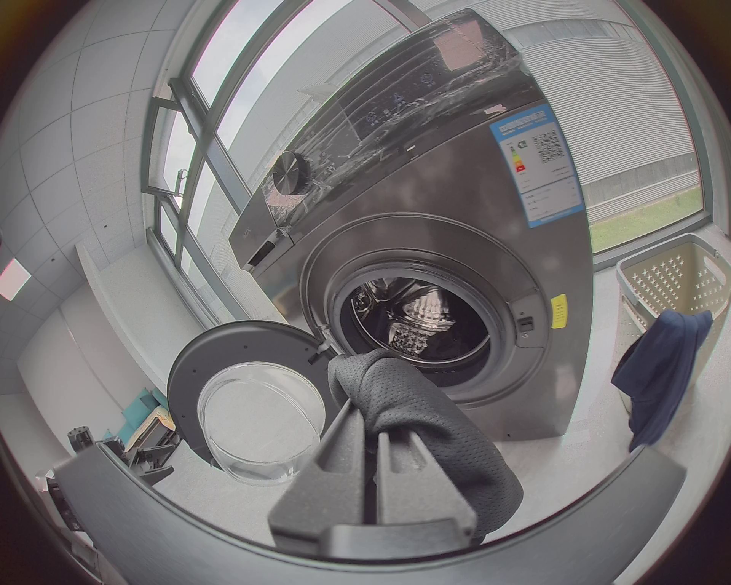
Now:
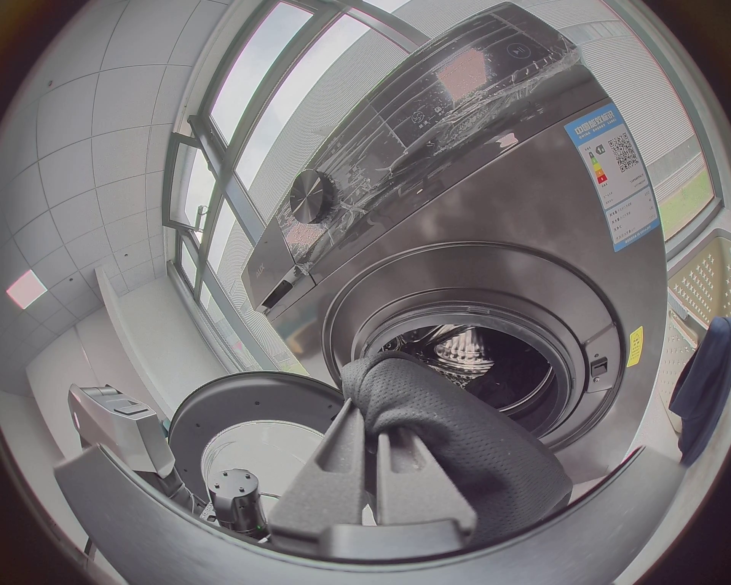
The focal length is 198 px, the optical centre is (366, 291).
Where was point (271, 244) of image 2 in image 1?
[256, 210]
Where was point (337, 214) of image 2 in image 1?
[310, 188]
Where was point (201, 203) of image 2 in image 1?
[181, 167]
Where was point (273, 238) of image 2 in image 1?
[257, 204]
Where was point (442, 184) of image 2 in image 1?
[389, 169]
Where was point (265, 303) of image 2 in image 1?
[251, 262]
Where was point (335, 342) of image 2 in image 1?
[311, 293]
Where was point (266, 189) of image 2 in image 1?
[247, 148]
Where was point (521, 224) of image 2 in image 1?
[449, 202]
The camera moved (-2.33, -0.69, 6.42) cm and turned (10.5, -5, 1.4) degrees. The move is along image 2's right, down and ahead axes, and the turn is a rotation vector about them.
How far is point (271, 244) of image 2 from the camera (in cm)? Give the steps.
In image 1: (256, 210)
Lens distortion: too large to triangulate
Estimated depth ≈ 27.9 cm
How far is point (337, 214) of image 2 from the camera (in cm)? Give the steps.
In image 1: (310, 188)
Lens distortion: too large to triangulate
Estimated depth ≈ 19.6 cm
